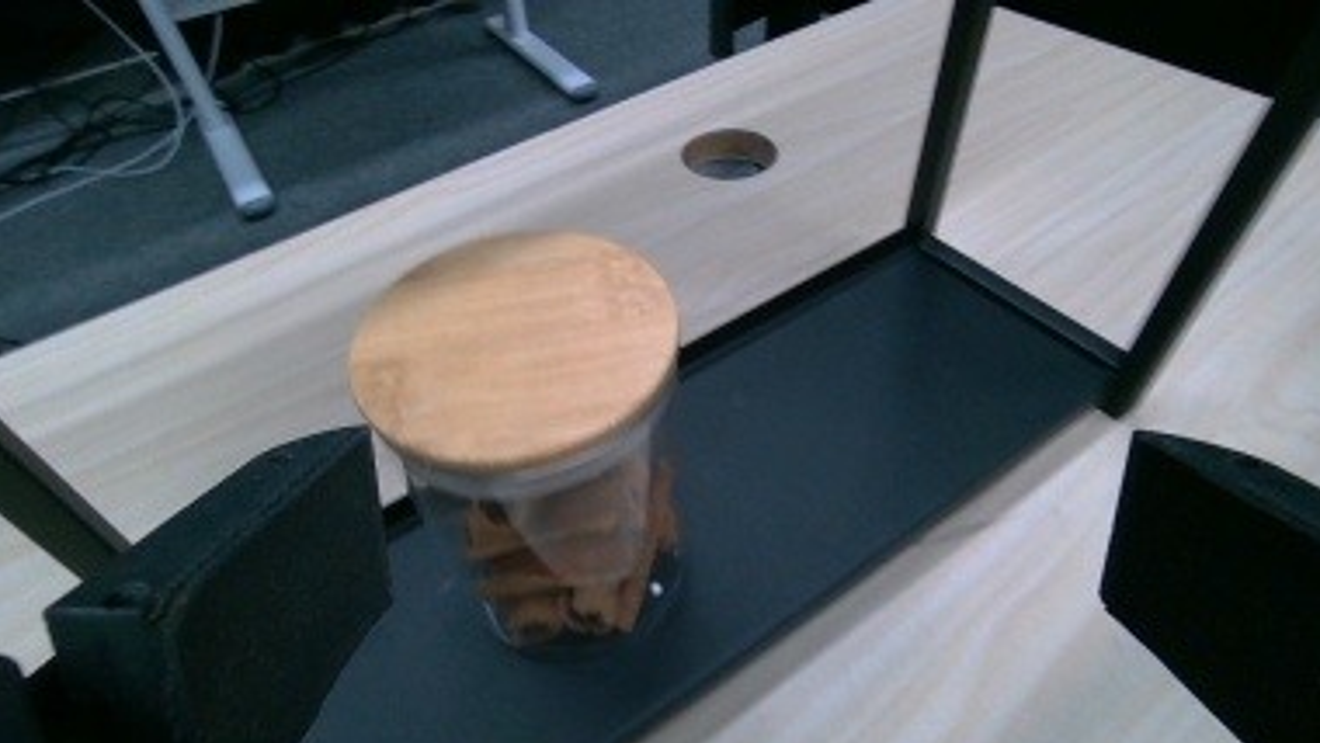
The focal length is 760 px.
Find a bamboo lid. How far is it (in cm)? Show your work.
Location: (519, 338)
Opposite edges: (357, 391), (674, 312)
Apparent size = sqrt((674 - 357)**2 + (391 - 312)**2) = 327 px
True size ~ 6.4 cm
Distance from the camera = focal length * true size / apparent size = 760 * 6.4 / 327 = 14.9 cm
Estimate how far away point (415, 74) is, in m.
1.85
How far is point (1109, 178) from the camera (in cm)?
35.7
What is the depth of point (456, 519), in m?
0.15
